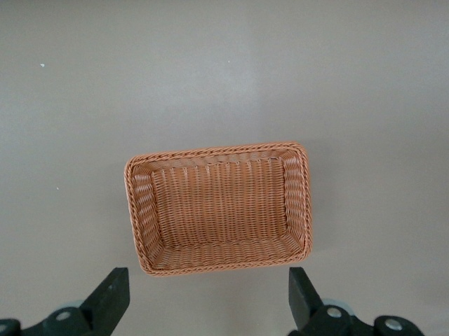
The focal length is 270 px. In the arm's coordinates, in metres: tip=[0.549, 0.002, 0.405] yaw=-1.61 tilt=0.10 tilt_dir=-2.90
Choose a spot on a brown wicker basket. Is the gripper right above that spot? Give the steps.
Brown wicker basket: pixel (218, 262)
Going straight down, the gripper lands at: (215, 165)
Offset right in the picture ≈ 0.000 m
Offset up in the picture ≈ -0.191 m
Picture right, in the arm's axes = (cos(yaw), sin(yaw)) = (cos(-1.61), sin(-1.61)) = (-0.039, -0.999)
Picture up, in the arm's axes = (-sin(yaw), cos(yaw)) = (0.999, -0.039)
Move = offset right × picture right + offset up × picture up = 0.000 × (-0.039, -0.999) + (-0.191) × (0.999, -0.039) = (-0.191, 0.007) m
Target = tip + move = (0.549, 0.002) + (-0.191, 0.007) = (0.358, 0.009) m
Distance to move = √((-0.191)² + 0.007²) = 0.191 m
Lined up (within 0.02 m)? 0.191 ≥ 0.02, so no
